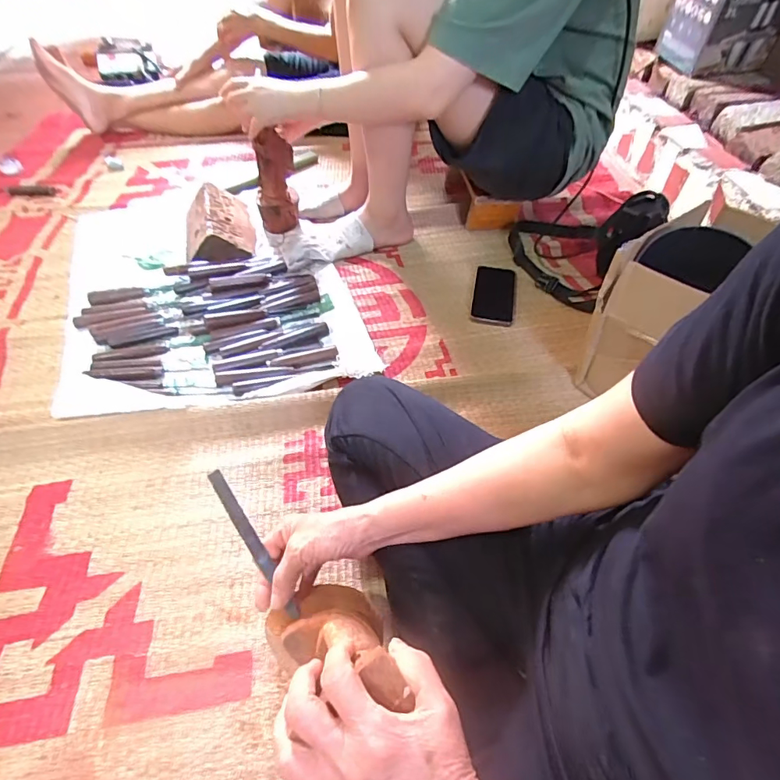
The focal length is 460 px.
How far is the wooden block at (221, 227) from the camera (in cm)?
93.2
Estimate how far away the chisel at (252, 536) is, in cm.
44.7
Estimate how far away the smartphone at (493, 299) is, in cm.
86.1
